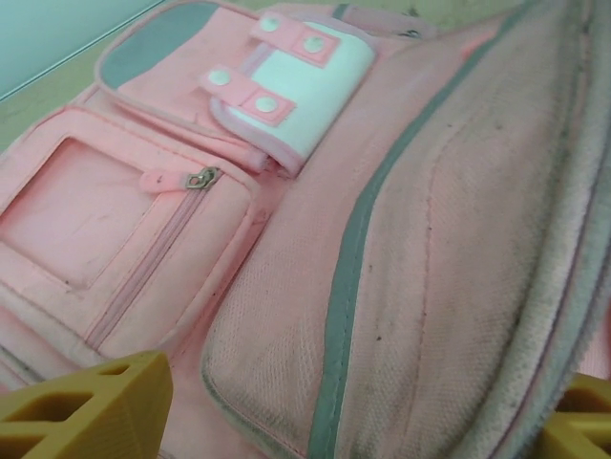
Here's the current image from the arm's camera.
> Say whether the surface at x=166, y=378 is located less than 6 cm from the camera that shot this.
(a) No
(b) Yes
a
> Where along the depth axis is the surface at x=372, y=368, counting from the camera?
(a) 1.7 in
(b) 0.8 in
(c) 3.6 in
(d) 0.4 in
c
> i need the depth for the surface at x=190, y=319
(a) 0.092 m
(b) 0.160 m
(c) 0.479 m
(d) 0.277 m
b
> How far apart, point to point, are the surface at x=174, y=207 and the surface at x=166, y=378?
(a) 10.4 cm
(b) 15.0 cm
a
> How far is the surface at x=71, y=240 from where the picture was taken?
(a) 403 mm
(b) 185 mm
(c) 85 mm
b
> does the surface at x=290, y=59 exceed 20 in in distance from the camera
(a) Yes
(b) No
b
